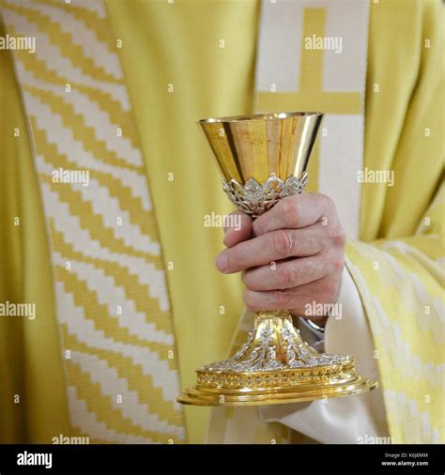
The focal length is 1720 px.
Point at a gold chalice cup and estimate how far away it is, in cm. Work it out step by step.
Location: (273, 334)
Edges: (259, 114), (276, 402)
Size in the image = √((276 − 259)² + (402 − 114)²) = 289 px
True size ≈ 20.8 cm
Depth = focal length × true size / size in the image = 1720 × 20.8 / 289 = 123.8 cm
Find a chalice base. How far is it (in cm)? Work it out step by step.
Location: (275, 370)
Edges: (177, 398), (375, 381)
Size in the image = √((375 − 177)² + (398 − 381)²) = 199 px
True size ≈ 14.2 cm
Depth = focal length × true size / size in the image = 1720 × 14.2 / 199 = 122.7 cm
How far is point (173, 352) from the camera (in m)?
1.46
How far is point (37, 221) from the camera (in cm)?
146.3
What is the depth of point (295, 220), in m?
1.26
